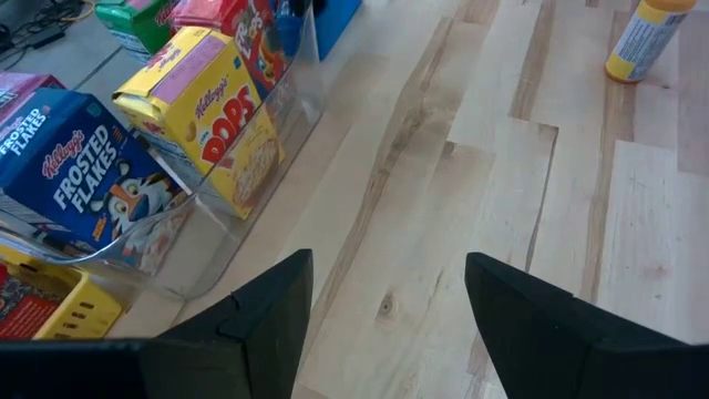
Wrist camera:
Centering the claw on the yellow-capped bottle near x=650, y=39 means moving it 0.23 meters right and 0.08 meters up.
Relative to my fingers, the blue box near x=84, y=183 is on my left.
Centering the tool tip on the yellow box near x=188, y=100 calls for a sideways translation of 0.11 meters left.
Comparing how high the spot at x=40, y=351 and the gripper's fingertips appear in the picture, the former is lower.
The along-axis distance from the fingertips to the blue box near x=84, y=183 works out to 0.11 meters.
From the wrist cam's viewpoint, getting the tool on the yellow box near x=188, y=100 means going up.
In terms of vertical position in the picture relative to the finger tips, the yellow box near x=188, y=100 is further up.
